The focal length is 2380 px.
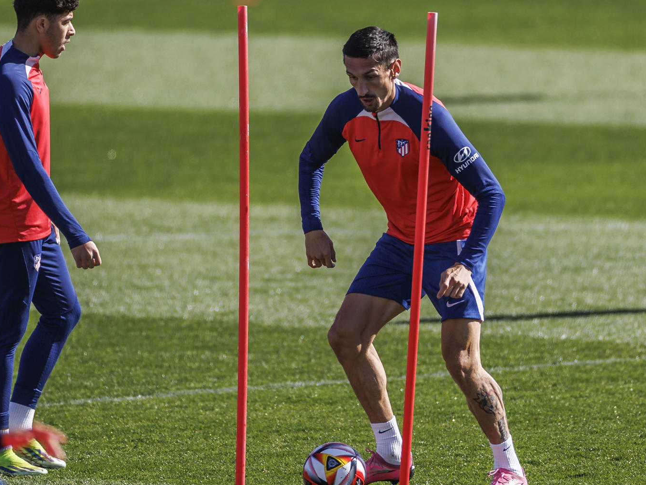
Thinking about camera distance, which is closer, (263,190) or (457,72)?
(263,190)

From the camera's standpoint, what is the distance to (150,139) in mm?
37156

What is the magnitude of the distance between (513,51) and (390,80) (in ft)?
139

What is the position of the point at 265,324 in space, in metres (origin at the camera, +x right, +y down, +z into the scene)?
(-0.46, 0.66, 19.30)

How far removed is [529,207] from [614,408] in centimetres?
1357

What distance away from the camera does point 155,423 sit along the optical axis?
1471cm

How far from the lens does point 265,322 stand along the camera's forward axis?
763 inches

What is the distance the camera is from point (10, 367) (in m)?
12.7

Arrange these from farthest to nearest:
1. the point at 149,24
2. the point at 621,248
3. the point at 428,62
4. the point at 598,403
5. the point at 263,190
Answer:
the point at 149,24, the point at 263,190, the point at 621,248, the point at 598,403, the point at 428,62

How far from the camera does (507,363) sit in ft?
56.3

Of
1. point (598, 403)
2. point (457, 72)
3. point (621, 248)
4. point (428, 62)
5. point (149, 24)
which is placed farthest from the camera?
point (149, 24)

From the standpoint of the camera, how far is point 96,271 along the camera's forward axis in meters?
22.6

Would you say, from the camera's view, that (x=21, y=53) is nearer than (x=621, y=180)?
Yes

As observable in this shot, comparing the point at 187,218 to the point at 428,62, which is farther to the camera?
the point at 187,218

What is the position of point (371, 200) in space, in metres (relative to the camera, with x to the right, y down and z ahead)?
(0.60, -0.52, 29.45)

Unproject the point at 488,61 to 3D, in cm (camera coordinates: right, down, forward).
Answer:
(361, -395, 5191)

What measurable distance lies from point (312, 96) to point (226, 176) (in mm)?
13187

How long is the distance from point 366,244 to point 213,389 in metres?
8.87

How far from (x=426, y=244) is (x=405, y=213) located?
0.74 feet

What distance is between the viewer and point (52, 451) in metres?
13.4

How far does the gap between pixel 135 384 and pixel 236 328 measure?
112 inches

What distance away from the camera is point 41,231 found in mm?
12574

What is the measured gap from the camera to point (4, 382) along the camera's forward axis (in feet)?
41.3
